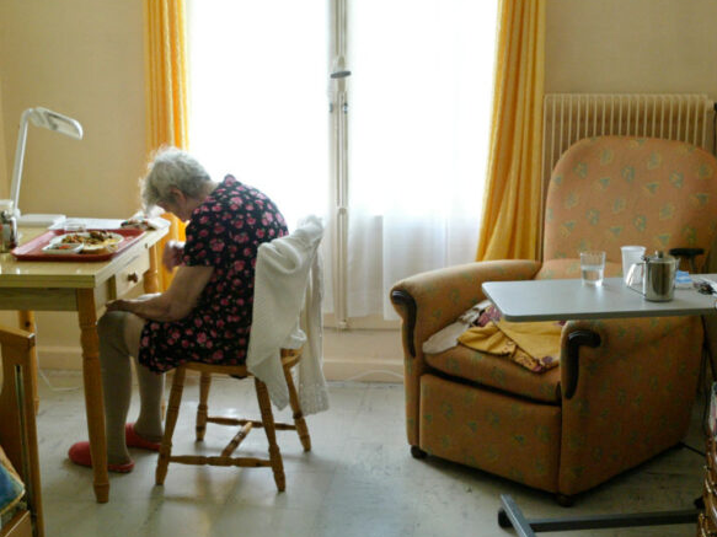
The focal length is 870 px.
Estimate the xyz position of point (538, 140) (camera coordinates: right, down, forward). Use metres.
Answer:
(0.67, -0.48, 3.30)

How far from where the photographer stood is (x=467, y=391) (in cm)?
272

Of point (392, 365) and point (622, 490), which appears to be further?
point (392, 365)

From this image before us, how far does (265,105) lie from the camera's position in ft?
11.4

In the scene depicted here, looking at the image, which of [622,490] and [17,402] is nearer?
[17,402]

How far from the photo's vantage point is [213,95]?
137 inches

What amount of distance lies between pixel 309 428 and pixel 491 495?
78 centimetres

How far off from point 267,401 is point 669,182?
5.09 ft

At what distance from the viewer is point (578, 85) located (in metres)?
3.40

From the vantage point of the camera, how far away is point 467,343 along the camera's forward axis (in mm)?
2735

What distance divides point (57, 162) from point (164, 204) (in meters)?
1.07

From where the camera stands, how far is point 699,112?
329 centimetres

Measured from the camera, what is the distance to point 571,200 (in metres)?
3.16

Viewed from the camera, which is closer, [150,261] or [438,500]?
[438,500]

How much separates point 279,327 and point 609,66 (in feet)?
5.67

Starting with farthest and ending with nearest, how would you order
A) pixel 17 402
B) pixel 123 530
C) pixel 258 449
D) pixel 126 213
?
pixel 126 213
pixel 258 449
pixel 123 530
pixel 17 402

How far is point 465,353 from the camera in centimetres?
272

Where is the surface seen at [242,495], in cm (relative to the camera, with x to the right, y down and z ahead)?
(-36, 70, 267)

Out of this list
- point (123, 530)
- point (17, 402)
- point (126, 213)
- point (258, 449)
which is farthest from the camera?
point (126, 213)

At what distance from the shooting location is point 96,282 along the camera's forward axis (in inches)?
94.4

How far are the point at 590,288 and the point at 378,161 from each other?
1.40 m

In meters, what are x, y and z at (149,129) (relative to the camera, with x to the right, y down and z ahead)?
(-0.84, -0.56, 3.44)

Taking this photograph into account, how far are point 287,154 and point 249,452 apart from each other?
1.23m
